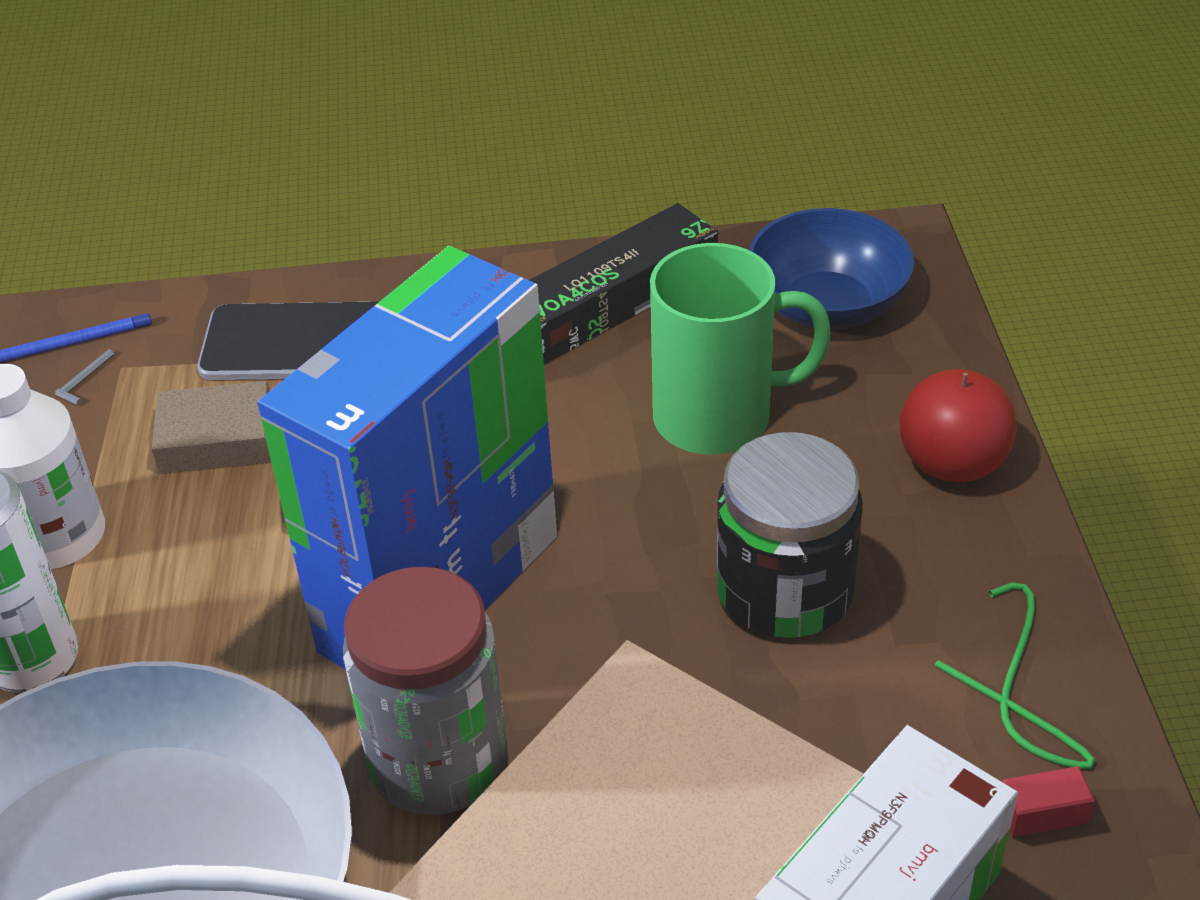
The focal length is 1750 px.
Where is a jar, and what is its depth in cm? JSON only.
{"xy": [788, 534], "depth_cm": 93.5}
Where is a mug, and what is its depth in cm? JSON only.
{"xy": [723, 355], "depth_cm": 104.8}
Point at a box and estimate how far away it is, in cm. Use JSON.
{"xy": [209, 428], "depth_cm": 110.5}
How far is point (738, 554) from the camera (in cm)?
96.1
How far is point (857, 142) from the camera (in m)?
2.67
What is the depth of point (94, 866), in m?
0.90
